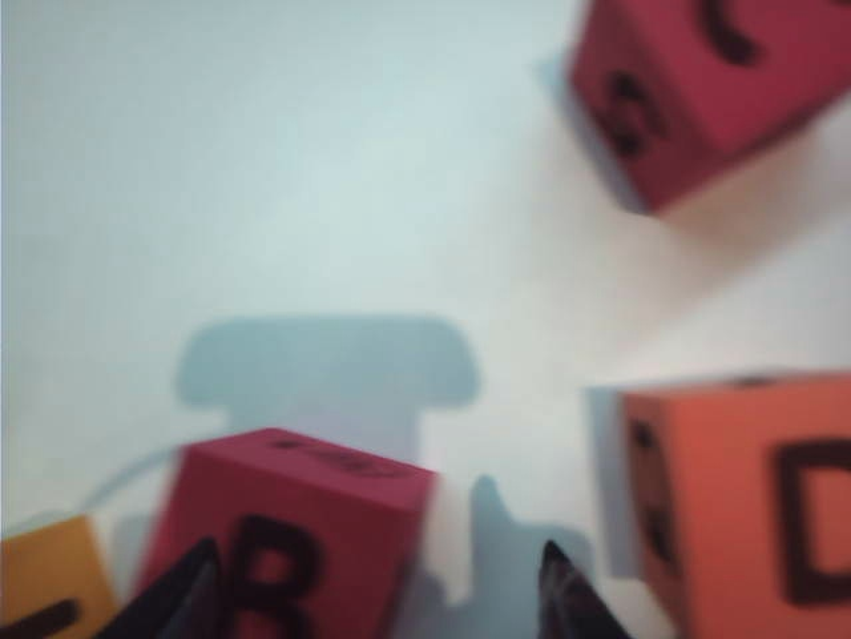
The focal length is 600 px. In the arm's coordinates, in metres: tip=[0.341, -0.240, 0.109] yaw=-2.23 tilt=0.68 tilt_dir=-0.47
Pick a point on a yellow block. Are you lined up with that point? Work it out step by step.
Yellow block: at (55, 579)
Spot straight below the gripper: (406, 534)
Error right in the picture ≈ -0.098 m
Error up in the picture ≈ -0.023 m
Picture right, in the arm's axes = (cos(yaw), sin(yaw)) = (cos(-2.23), sin(-2.23)) = (-0.612, -0.790)
Picture up, in the arm's axes = (-sin(yaw), cos(yaw)) = (0.790, -0.612)
Move = error right × picture right + error up × picture up = -0.098 × (-0.612, -0.790) + (-0.023) × (0.790, -0.612) = (0.042, 0.091) m
New position = tip + move = (0.341, -0.240) + (0.042, 0.091) = (0.383, -0.149) m
Length of the move = √(0.042² + 0.091²) = 0.100 m
Lined up (within 0.02 m)? 0.100 ≥ 0.02, so no
